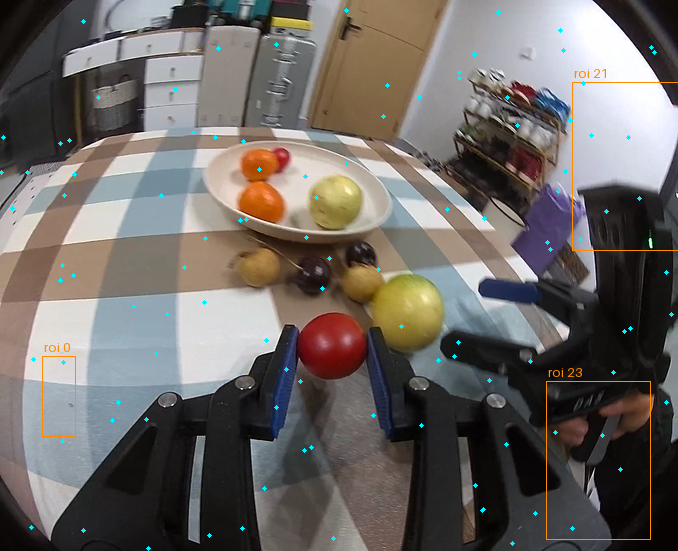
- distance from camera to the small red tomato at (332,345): 106 mm
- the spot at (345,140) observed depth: 511 mm
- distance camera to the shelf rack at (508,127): 1130 mm
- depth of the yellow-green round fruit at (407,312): 154 mm
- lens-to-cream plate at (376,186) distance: 303 mm
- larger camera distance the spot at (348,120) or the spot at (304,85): the spot at (348,120)
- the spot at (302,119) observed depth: 2422 mm
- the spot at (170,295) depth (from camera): 160 mm
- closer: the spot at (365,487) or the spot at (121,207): the spot at (365,487)
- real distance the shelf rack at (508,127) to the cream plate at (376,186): 1492 mm
